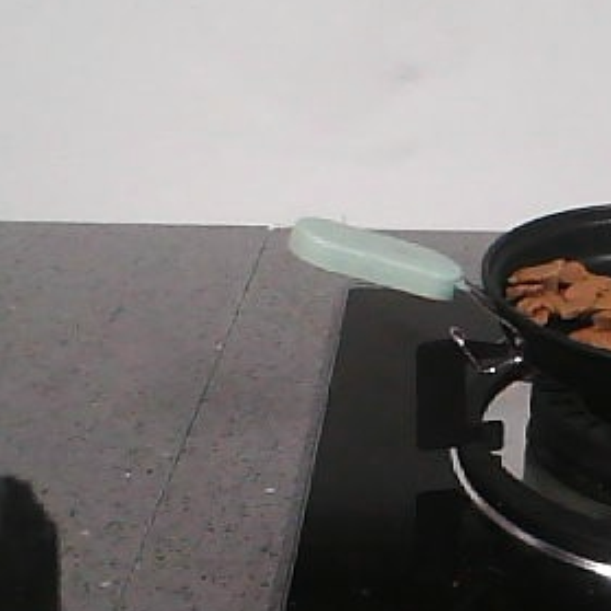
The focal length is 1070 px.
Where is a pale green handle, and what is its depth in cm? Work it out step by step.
Position in the image: (377, 257)
Edge pixels: (290, 234), (463, 282)
Size in pixels = √((463 − 290)² + (282 − 234)²) = 180 px
True size ≈ 6.5 cm
Depth = focal length × true size ÷ size in pixels = 1070 × 6.5 ÷ 180 = 38.6 cm
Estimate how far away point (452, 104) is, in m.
0.678
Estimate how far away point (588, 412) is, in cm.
43.7
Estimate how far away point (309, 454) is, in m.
0.479
